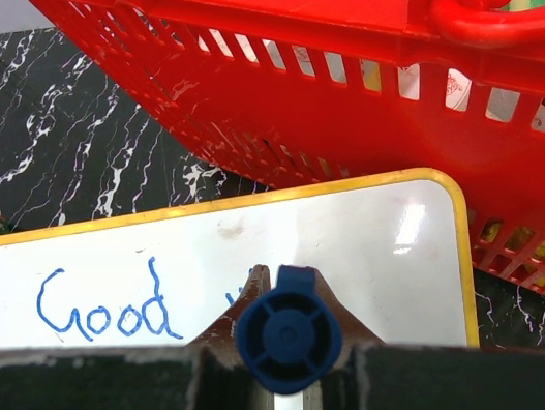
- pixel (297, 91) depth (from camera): 7.8 inches
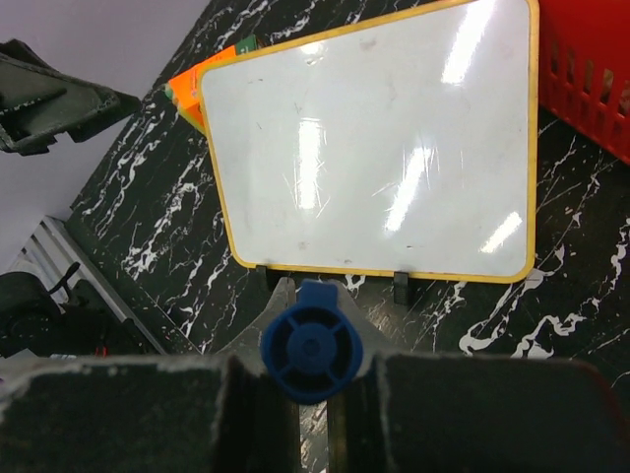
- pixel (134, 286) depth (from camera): 21.2 inches
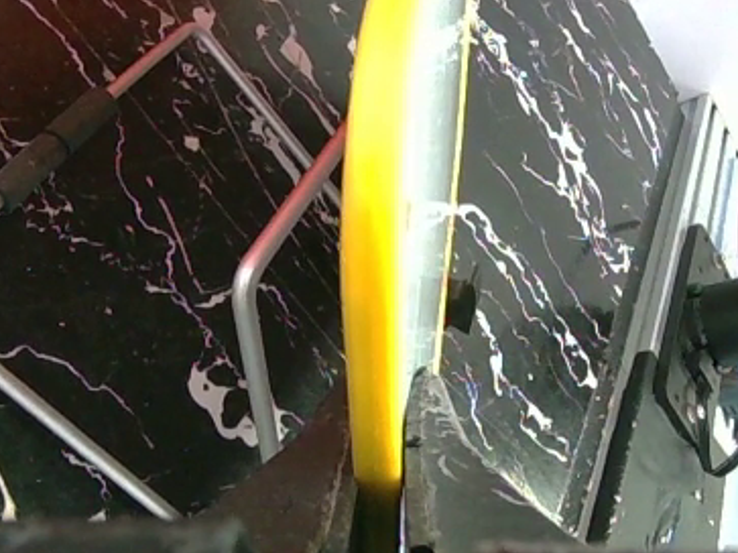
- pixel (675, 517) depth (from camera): 19.2 inches
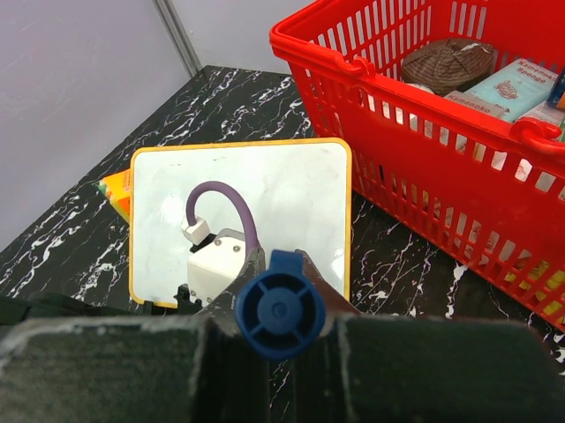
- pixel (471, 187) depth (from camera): 11.8 inches
